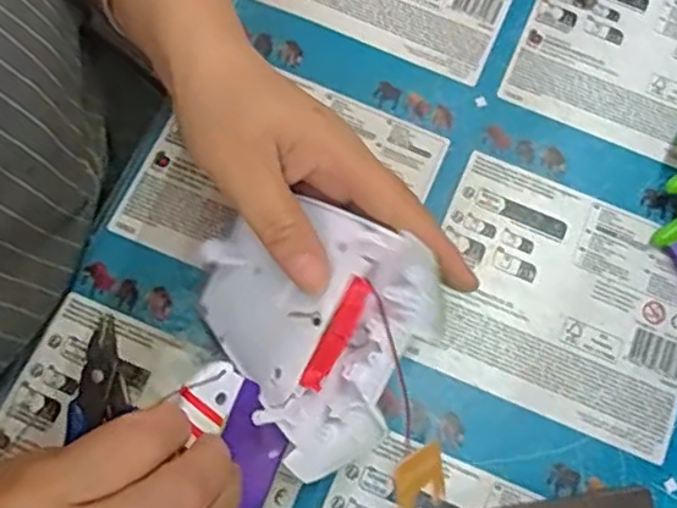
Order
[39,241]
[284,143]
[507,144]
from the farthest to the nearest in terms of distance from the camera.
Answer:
[507,144]
[39,241]
[284,143]

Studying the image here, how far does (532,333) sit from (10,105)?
238 millimetres

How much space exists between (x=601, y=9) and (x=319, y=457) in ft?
0.898

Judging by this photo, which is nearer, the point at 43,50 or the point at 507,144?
the point at 43,50

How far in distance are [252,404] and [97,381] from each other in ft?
0.225

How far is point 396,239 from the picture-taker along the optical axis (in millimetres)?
276

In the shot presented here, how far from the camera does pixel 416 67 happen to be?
363 millimetres

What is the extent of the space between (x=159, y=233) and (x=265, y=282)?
0.067 metres

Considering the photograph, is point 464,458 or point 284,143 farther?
point 464,458

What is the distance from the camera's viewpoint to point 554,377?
1.059 ft

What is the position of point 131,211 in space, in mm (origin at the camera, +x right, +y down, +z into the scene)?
(-98, -21, 354)

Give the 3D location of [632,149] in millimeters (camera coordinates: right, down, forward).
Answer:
(153, -54, 345)

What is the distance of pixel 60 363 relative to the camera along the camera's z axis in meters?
0.339

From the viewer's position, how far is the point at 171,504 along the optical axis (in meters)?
0.245

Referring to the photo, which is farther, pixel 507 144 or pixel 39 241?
pixel 507 144

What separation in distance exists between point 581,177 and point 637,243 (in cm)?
4.3

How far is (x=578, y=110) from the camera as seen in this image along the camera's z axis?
0.352m

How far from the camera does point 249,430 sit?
0.305m

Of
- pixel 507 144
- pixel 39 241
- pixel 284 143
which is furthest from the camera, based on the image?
pixel 507 144

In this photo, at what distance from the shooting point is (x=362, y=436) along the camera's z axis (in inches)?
11.31

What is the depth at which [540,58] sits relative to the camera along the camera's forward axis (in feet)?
1.179

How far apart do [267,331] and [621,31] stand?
9.68 inches

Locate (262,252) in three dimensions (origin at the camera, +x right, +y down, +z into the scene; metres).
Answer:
(-0.032, -0.002, 0.319)
